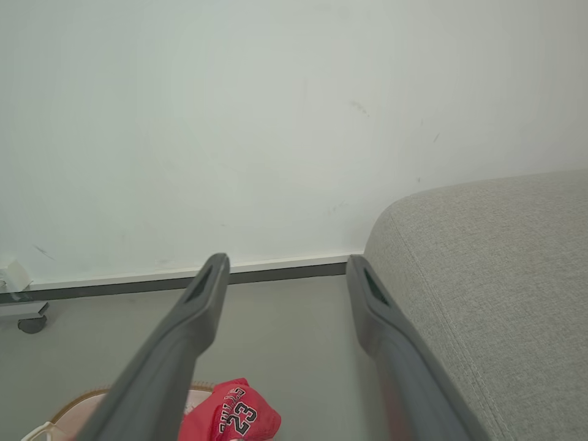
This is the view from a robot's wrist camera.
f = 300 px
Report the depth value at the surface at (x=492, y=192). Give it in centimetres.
Roughly 39.5 centimetres from the viewpoint.
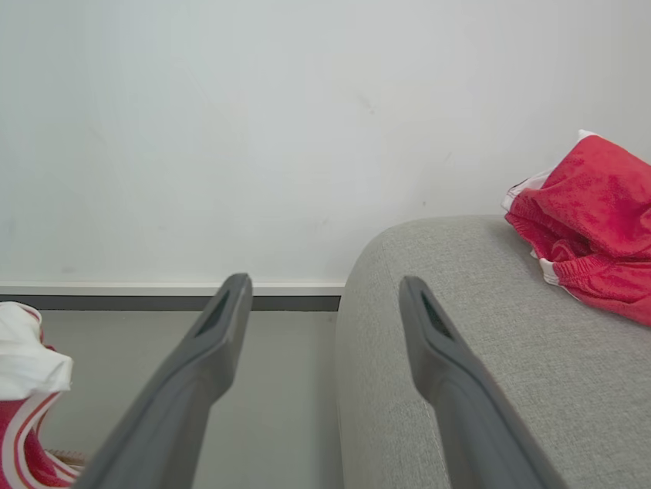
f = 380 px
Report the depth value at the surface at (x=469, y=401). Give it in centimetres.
Roughly 6.8 centimetres from the viewpoint.
